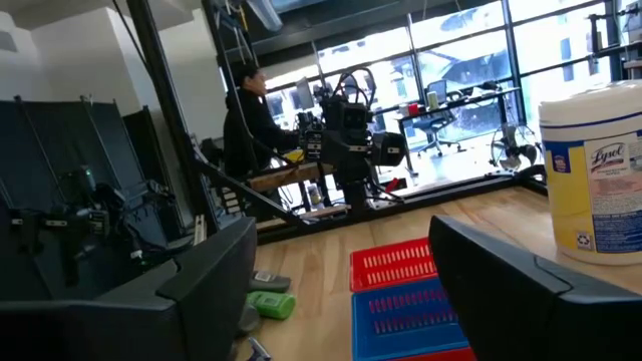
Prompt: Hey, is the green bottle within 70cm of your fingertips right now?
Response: yes

